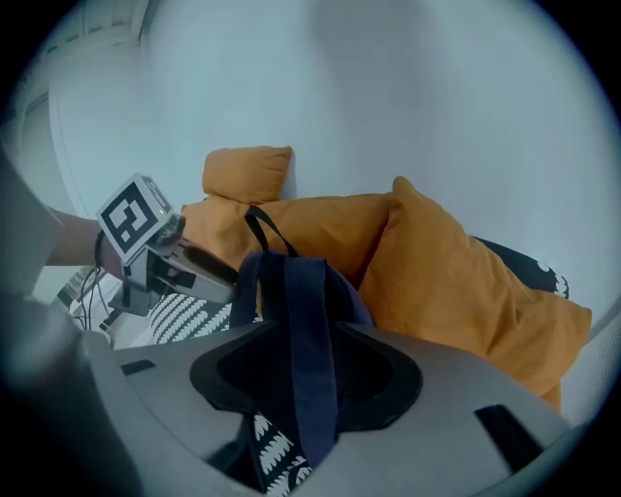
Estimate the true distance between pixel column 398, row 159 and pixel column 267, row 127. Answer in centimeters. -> 33.5 cm
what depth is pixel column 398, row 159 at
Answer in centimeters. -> 22.3 cm
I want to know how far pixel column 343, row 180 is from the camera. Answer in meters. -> 0.308 m
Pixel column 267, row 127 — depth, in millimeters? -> 321 mm
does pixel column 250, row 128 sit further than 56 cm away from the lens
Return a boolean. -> false
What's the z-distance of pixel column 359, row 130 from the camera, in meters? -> 0.228 m
